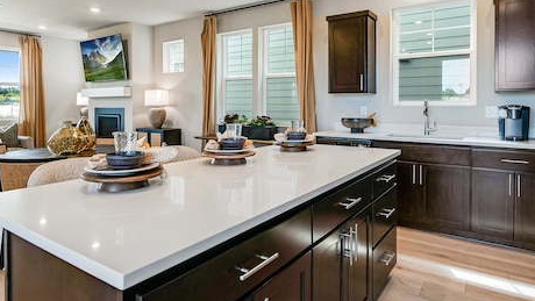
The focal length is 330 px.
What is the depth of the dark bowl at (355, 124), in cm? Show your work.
Edges: (340, 122), (373, 122)
Physical span ≈ 39.7 cm
Span in the image = 373 - 340 = 33 px
Distance = focal length · physical span / span in the image = 330 · 39.7 / 33 = 397.0 cm
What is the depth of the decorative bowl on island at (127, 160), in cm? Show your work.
Edges: (106, 160), (144, 158)
Physical span ≈ 15.0 cm
Span in the image = √((144 - 106)² + (160 - 158)²) = 38 px
Distance = focal length · physical span / span in the image = 330 · 15.0 / 38 = 130.3 cm
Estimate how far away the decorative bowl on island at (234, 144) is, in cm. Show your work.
Edges: (218, 144), (245, 143)
Physical span ≈ 15.2 cm
Span in the image = √((245 - 218)² + (144 - 143)²) = 27 px
Distance = focal length · physical span / span in the image = 330 · 15.2 / 27 = 185.8 cm
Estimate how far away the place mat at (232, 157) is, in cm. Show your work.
Edges: (203, 155), (255, 153)
Physical span ≈ 29.2 cm
Span in the image = √((255 - 203)² + (155 - 153)²) = 52 px
Distance = focal length · physical span / span in the image = 330 · 29.2 / 52 = 185.3 cm
